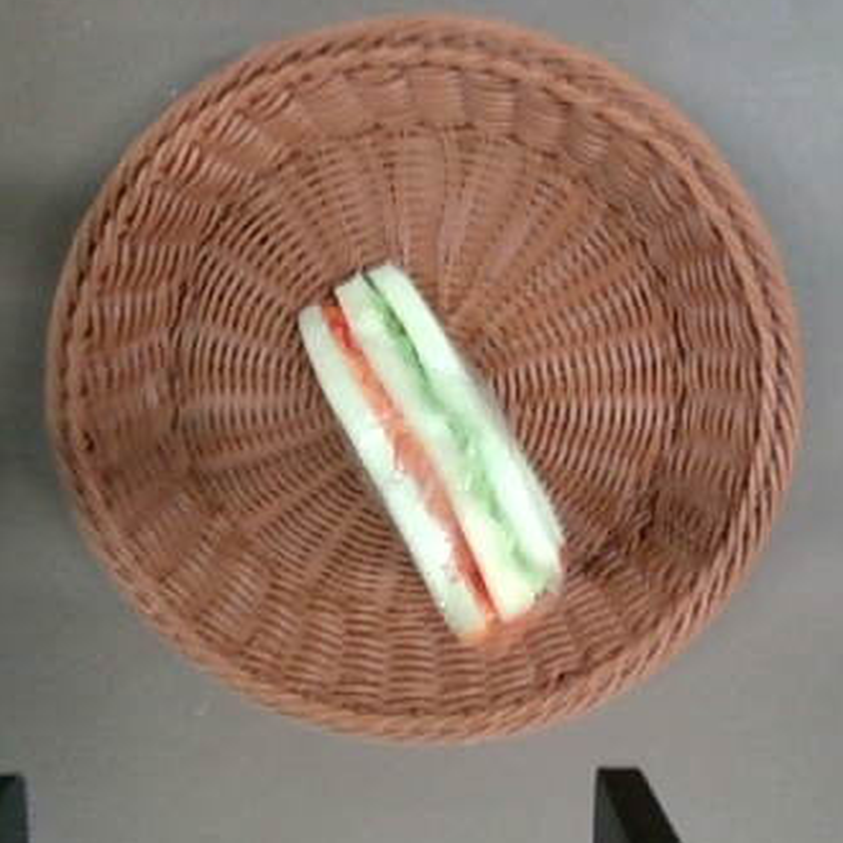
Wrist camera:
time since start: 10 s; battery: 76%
Would a ruler show the round reddish-brown woven wicker basket at (200, 261) as wider than 20 centimetres? (yes/no)
=> Yes.
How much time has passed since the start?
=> 10 seconds have passed since the start.
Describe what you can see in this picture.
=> A wrapped sandwich with white bread and layers of red and green filling lies in a round, reddish-brown woven basket. The basket sits on a plain grey surface. Two dark gripper fingers show at the bottom edge of the picture.
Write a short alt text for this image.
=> Wrapped sandwich in a round wicker basket
